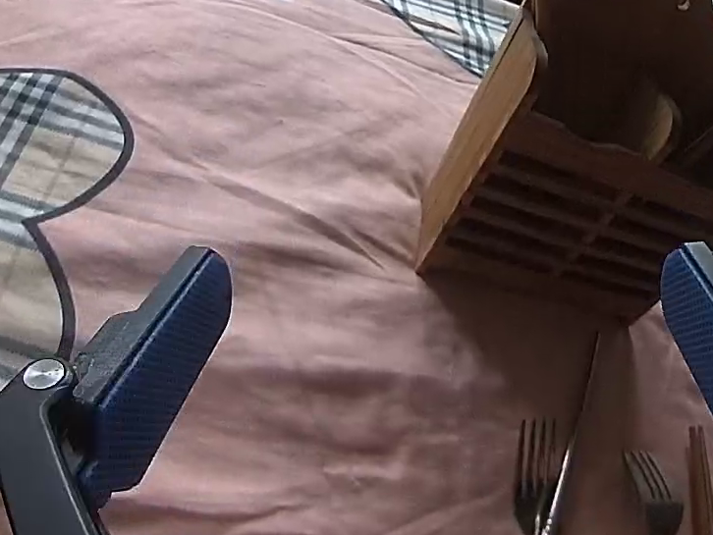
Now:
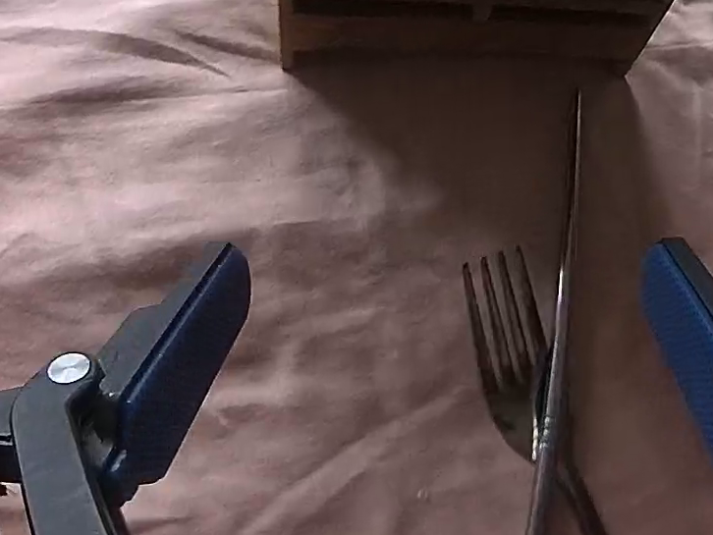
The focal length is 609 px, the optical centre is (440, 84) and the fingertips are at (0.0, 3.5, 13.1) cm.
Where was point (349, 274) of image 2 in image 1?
[446, 414]
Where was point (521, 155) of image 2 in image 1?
[556, 366]
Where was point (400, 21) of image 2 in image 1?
[504, 265]
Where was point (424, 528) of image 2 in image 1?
out of view
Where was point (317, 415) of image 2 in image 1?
[416, 491]
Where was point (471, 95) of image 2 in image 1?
[531, 321]
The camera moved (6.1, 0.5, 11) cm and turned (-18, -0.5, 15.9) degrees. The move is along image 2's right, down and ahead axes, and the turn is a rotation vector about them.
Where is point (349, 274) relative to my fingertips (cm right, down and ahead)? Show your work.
In image 1: (446, 414)
Lens distortion: too large to triangulate
Estimated depth ~ 16.6 cm
Right of the camera ~ -2.6 cm
Down from the camera ~ 5.4 cm
From the fingertips = (right, down, depth) - fingertips = (-2.6, 5.4, 16.6) - (0.0, 3.5, 13.1) = (-2.6, 1.9, 3.5) cm
Would the fingertips close on that exact spot? no
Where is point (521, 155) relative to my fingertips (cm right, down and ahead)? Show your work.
In image 1: (556, 366)
Lens distortion: too large to triangulate
Estimated depth ~ 20.5 cm
Right of the camera = (x - centre x) * depth / focal length = (521 - 440) * 20.5 / 609 = 2.7 cm
Down from the camera = (y - centre y) * depth / focal length = (155 - 84) * 20.5 / 609 = 2.4 cm
From the fingertips = (right, down, depth) - fingertips = (2.7, 2.4, 20.5) - (0.0, 3.5, 13.1) = (2.7, -1.1, 7.4) cm
Would the fingertips close on that exact spot? no
